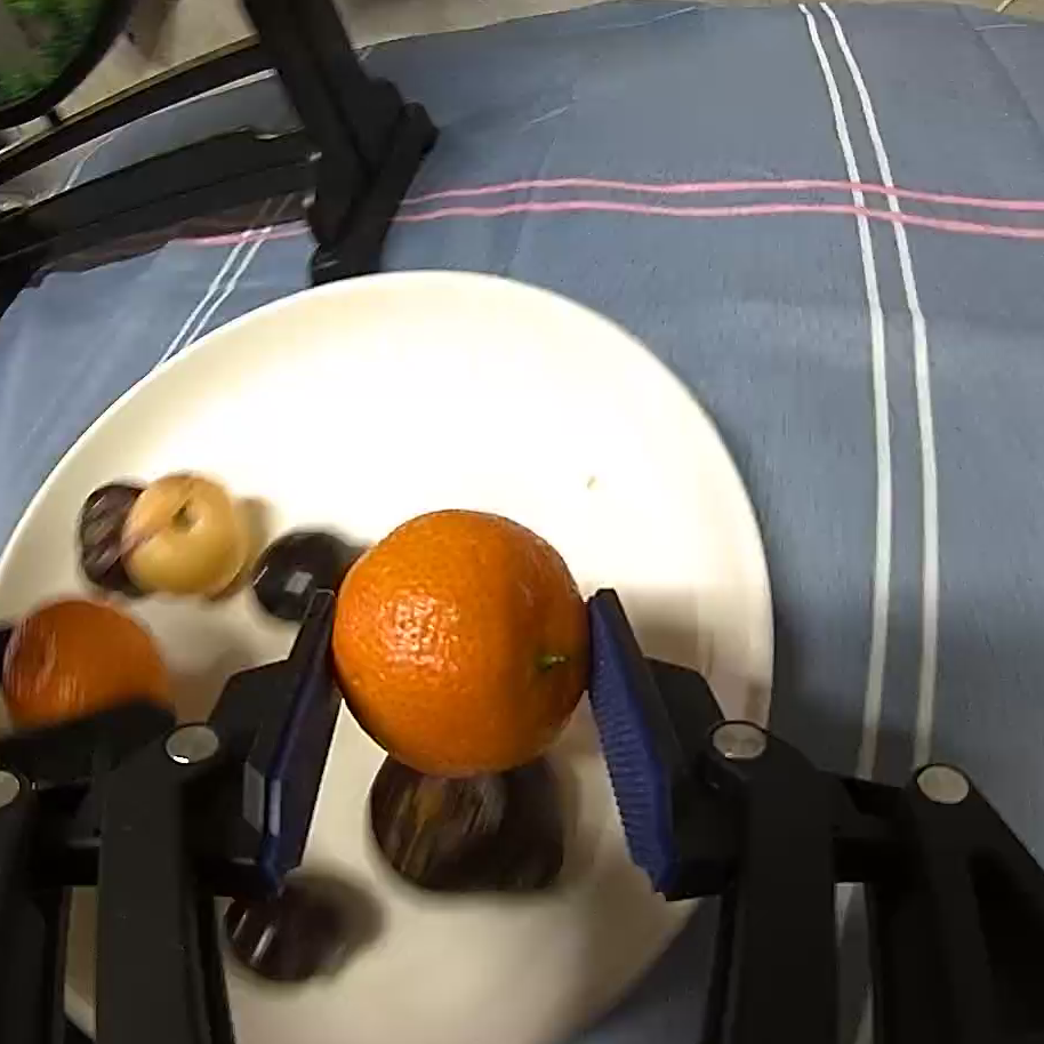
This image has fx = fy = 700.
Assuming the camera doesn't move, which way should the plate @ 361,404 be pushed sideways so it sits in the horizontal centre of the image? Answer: Right
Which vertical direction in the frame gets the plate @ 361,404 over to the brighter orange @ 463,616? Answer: Down
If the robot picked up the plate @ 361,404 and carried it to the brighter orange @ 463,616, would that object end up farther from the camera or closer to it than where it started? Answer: Closer
